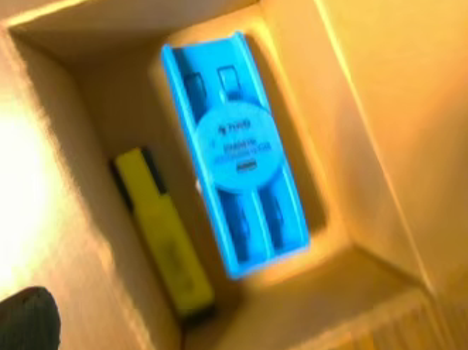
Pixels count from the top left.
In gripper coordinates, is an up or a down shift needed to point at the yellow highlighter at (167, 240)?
down
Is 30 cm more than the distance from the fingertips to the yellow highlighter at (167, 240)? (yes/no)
yes
